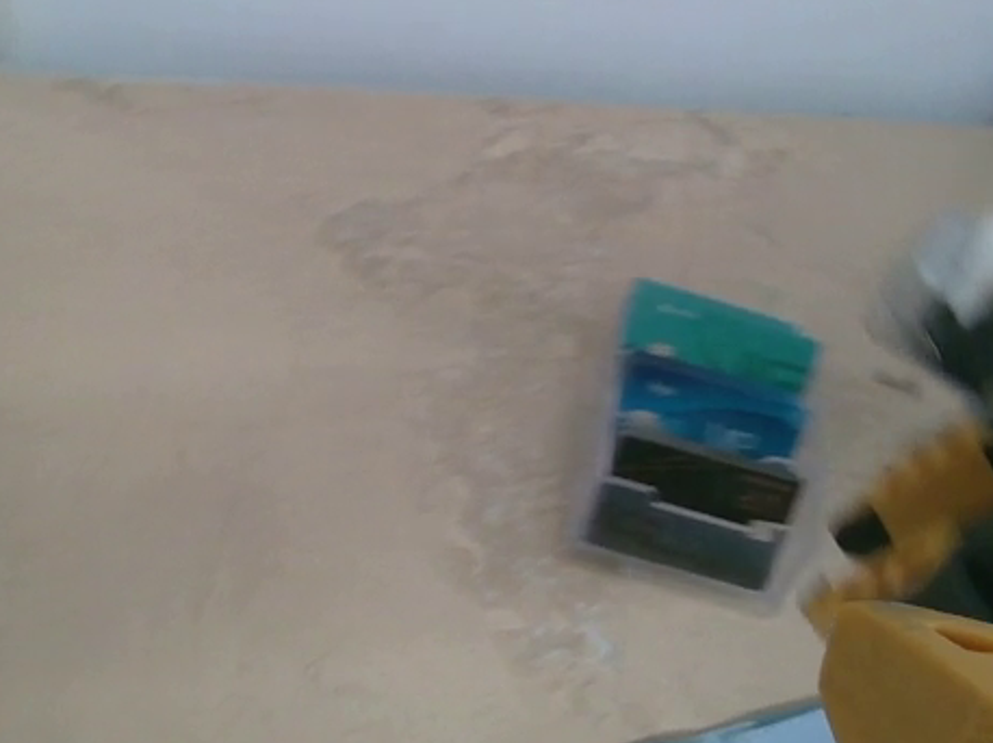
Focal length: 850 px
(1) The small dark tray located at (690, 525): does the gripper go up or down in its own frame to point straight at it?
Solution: Move the gripper down.
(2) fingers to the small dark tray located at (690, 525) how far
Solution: Distance is 32.0 cm.
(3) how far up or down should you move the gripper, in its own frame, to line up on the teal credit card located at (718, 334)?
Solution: The gripper should go 10.6 cm down.
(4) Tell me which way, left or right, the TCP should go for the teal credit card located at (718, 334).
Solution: Looks like right.
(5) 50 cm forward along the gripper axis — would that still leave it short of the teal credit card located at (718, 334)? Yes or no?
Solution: No.
